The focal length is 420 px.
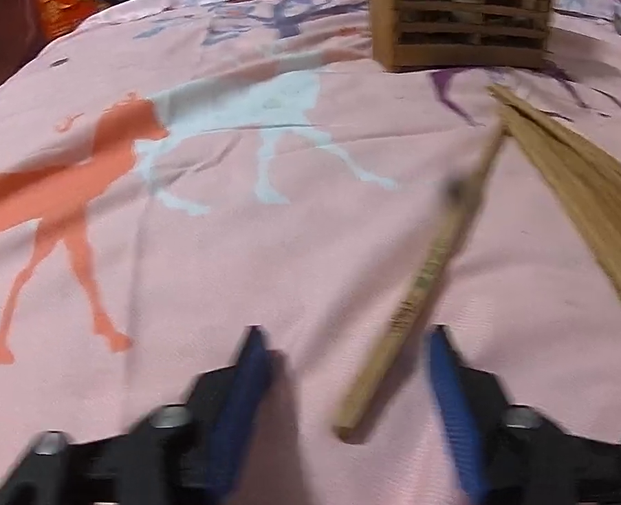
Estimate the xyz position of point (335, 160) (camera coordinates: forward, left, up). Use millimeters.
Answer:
(203, -12, 45)

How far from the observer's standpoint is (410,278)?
14.5 centimetres

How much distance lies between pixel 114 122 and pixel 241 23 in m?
0.252

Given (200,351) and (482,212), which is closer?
(200,351)

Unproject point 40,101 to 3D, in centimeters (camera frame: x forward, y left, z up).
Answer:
(30.4, 24.5, 12.9)

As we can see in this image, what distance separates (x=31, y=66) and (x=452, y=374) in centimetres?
56.0

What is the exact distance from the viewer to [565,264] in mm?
144

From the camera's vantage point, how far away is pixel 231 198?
0.185m

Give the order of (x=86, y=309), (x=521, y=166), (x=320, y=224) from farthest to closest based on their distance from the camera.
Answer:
(x=521, y=166) → (x=320, y=224) → (x=86, y=309)

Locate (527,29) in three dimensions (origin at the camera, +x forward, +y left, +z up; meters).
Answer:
(0.271, -0.170, 0.178)

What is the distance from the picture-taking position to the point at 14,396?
11.4 cm

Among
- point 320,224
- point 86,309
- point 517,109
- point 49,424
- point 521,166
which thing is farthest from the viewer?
point 517,109

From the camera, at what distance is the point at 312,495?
0.095m

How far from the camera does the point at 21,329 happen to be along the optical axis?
0.134 m

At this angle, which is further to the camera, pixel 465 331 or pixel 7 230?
pixel 7 230

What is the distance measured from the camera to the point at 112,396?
11.6 centimetres

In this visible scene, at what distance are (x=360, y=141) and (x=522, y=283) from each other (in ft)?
0.378

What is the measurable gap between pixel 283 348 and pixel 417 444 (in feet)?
0.162

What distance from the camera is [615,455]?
0.199 feet

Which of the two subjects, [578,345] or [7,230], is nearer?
[578,345]

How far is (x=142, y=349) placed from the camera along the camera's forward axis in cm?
12.9

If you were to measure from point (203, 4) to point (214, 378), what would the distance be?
1.953 ft

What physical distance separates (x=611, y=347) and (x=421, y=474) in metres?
0.080
